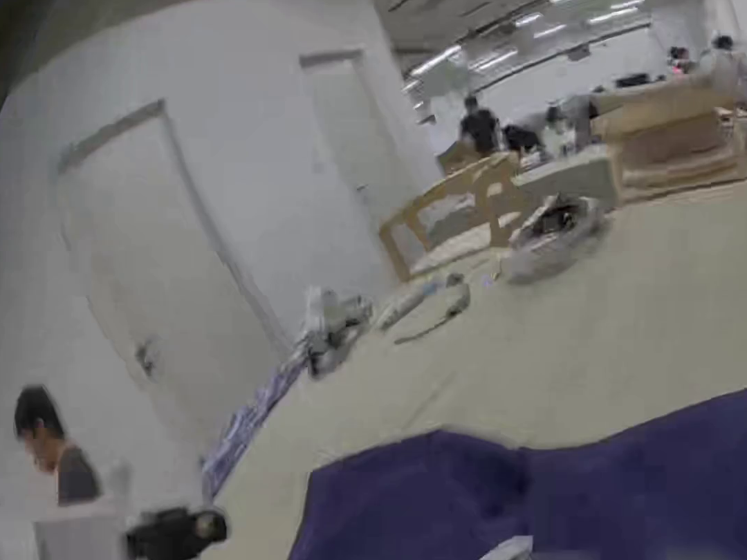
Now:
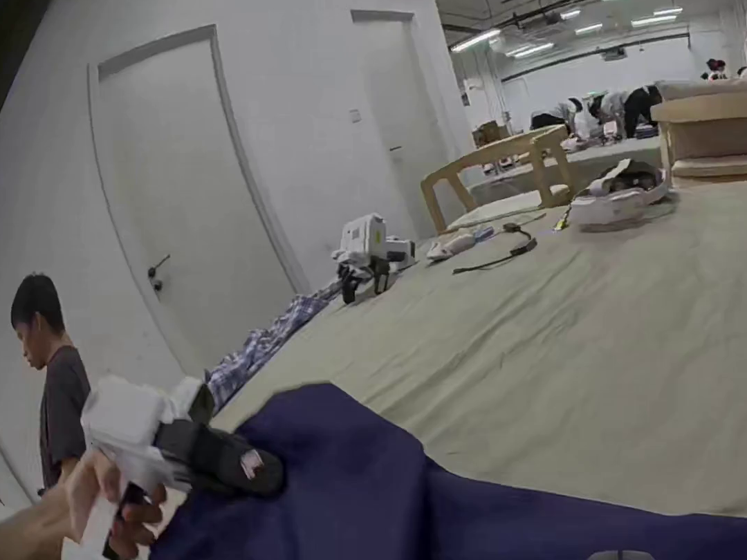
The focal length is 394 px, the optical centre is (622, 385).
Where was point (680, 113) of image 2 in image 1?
[624, 123]
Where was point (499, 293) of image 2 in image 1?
[427, 371]
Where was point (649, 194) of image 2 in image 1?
[570, 234]
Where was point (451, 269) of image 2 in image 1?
[393, 340]
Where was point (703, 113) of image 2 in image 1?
[645, 120]
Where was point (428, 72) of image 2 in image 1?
[384, 106]
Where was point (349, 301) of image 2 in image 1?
[314, 375]
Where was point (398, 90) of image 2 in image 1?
[356, 130]
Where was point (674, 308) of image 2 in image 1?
[561, 390]
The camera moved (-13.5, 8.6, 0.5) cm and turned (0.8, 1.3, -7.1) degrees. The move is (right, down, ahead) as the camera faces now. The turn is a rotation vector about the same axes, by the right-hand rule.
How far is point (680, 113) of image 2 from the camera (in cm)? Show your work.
Match in image 1: (624, 123)
Lens distortion: too large to triangulate
Depth ~ 118.2 cm
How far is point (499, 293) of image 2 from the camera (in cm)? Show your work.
Match in image 1: (427, 371)
Lens distortion: too large to triangulate
Depth ~ 57.2 cm
